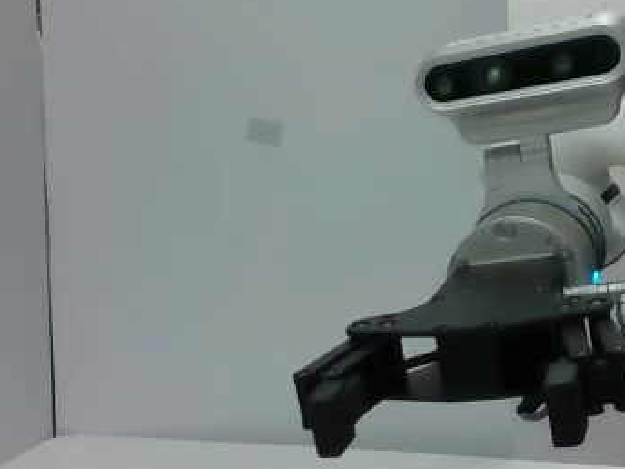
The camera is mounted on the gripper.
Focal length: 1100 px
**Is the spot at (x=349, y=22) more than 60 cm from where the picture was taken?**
yes

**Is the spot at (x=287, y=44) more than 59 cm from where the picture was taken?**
yes

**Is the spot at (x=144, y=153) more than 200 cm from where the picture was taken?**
no

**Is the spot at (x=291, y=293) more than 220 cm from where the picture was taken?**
no

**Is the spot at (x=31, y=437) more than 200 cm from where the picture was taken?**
no

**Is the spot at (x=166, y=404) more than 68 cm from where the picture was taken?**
yes

